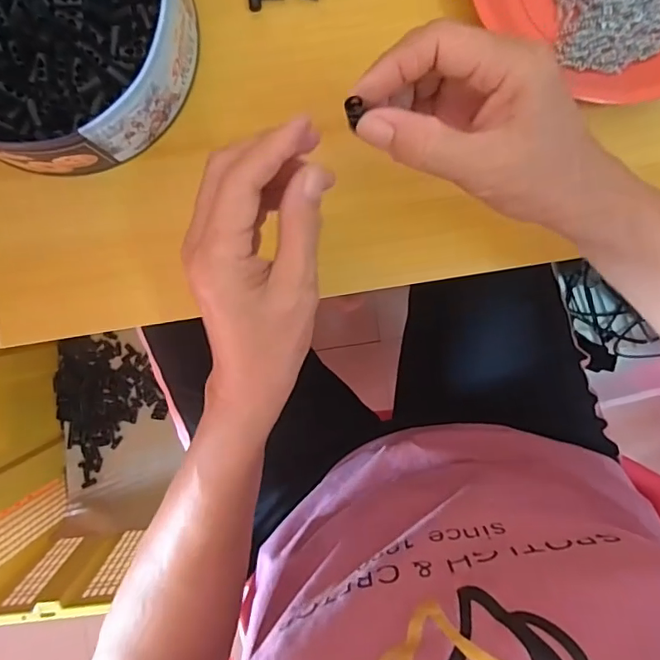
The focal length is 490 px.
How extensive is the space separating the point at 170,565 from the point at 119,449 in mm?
631

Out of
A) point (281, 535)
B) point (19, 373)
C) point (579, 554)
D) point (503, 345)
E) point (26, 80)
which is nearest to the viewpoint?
point (579, 554)

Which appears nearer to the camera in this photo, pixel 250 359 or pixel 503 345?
pixel 250 359

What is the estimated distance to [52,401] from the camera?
81.6 cm

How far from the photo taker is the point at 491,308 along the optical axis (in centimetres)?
49.7

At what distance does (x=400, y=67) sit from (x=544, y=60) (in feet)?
0.197

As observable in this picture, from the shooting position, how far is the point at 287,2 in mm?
335

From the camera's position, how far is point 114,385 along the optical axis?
0.840m

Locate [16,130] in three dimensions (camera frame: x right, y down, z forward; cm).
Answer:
(-20.9, -13.3, 30.7)

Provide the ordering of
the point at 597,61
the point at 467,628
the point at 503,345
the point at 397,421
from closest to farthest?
the point at 467,628, the point at 597,61, the point at 503,345, the point at 397,421

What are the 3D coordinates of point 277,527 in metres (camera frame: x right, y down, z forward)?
(-0.046, 0.164, 0.423)

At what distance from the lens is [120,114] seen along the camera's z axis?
0.898 feet

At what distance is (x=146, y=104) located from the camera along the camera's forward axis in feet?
0.937

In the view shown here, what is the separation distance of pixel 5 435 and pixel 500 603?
28.38 inches

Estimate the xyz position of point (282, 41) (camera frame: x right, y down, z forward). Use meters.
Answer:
(-0.035, -0.211, 0.345)

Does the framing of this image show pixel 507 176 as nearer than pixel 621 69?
Yes

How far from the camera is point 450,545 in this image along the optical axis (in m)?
0.265

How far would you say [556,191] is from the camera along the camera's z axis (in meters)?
0.231

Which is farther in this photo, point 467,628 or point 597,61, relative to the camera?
point 597,61

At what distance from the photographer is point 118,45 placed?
0.995 feet

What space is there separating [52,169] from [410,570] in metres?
0.319

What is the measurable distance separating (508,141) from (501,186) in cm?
2.1

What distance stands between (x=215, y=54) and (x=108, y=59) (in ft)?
0.240
